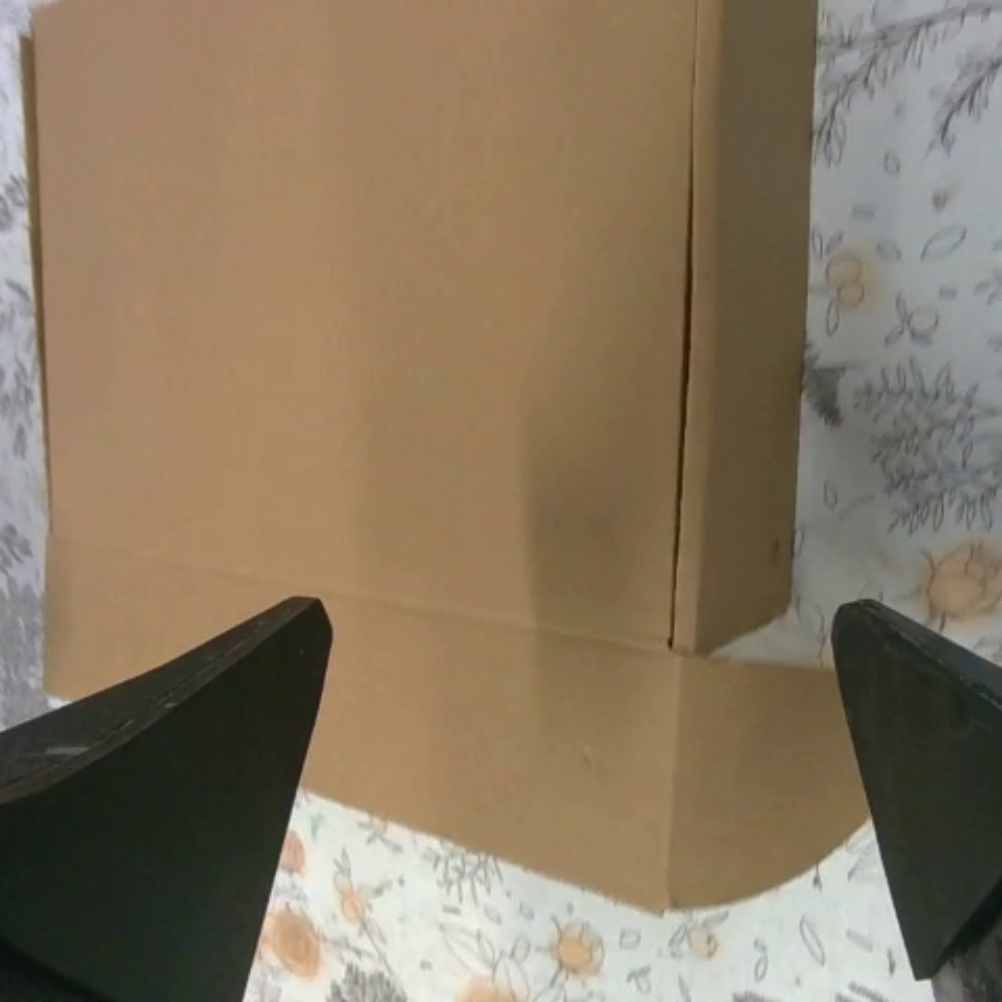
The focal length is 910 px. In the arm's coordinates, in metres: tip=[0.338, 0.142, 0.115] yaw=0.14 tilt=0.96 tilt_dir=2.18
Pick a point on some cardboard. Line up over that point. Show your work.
Cardboard: at (424, 224)
Going straight down, the gripper lands at: (722, 581)
Error right in the picture ≈ -0.073 m
Error up in the picture ≈ 0.084 m
Picture right, in the arm's axes = (cos(yaw), sin(yaw)) = (cos(0.14), sin(0.14)) = (0.990, 0.140)
Picture up, in the arm's axes = (-sin(yaw), cos(yaw)) = (-0.140, 0.990)
Move = error right · picture right + error up · picture up = -0.073 · (0.990, 0.140) + 0.084 · (-0.140, 0.990) = (-0.084, 0.073) m
Goal = tip + move = (0.338, 0.142) + (-0.084, 0.073) = (0.254, 0.215) m
Length of the move = √((-0.084)² + 0.073²) = 0.111 m
Lined up already (within 0.02 m)? 0.111 ≥ 0.02, so no
